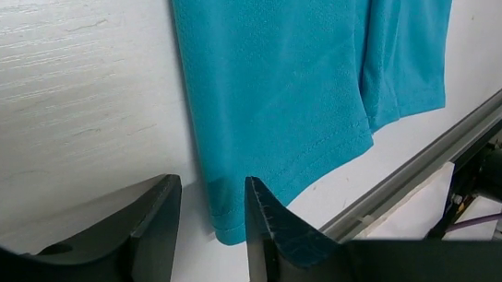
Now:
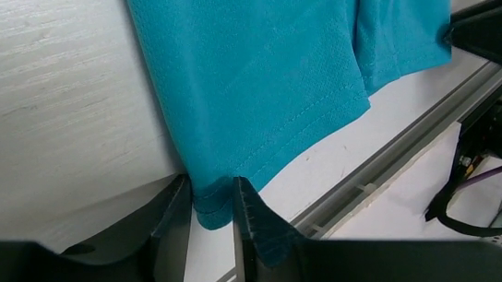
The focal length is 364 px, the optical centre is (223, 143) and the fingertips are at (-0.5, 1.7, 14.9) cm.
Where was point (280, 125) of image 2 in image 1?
[295, 157]
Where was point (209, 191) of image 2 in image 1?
[228, 208]
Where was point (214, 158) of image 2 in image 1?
[237, 182]
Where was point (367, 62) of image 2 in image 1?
[372, 104]
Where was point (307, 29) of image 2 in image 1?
[322, 74]
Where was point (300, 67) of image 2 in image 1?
[314, 106]
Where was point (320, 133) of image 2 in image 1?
[329, 165]
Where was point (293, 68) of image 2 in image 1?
[309, 107]
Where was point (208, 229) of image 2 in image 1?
[226, 244]
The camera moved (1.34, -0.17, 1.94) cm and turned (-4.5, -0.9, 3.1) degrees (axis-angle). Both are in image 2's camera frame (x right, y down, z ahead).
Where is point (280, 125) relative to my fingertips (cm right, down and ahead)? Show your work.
Same point in image 1: (295, 157)
Lens distortion: small
With the camera's turn undone = (295, 157) rotated by (4.5, 0.9, -3.1) degrees = (301, 124)
Shift in x = 301 - 280 = 21 px
Pixels from centre = 301 - 223 = 78 px
Depth = (focal length * move right - pixels from centre * move ahead) / shift = (364 * 1.34 - 78 * 1.94) / 21 = (487.76 - 151.32) / 21 = 336.44 / 21 = 16.0 cm
Right of the camera = (x - centre x) * depth / focal length = (280 - 223) * 16.0 / 364 = 2.5 cm
Down from the camera = (y - centre y) * depth / focal length = (125 - 143) * 16.0 / 364 = -0.8 cm
From the fingertips = (right, down, depth) - fingertips = (2.5, -0.8, 16.0) - (-0.5, 1.7, 14.9) = (3.0, -2.5, 1.1) cm
Between the fingers? no
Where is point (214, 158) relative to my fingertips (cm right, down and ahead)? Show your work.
Same point in image 1: (237, 182)
Lens distortion: small
With the camera's turn undone = (237, 182) rotated by (4.5, 0.9, -3.1) degrees = (244, 152)
Shift in x = 244 - 214 = 30 px
Pixels from centre = 244 - 223 = 21 px
Depth = (focal length * move right - pixels from centre * move ahead) / shift = (364 * 1.34 - 21 * 1.94) / 30 = (487.76 - 40.74) / 30 = 447.02 / 30 = 14.9 cm
Right of the camera = (x - centre x) * depth / focal length = (214 - 223) * 14.9 / 364 = -0.4 cm
Down from the camera = (y - centre y) * depth / focal length = (158 - 143) * 14.9 / 364 = 0.6 cm
From the fingertips = (right, down, depth) - fingertips = (-0.4, 0.6, 14.9) - (-0.5, 1.7, 14.9) = (0.1, -1.1, 0.0) cm
Between the fingers? maybe
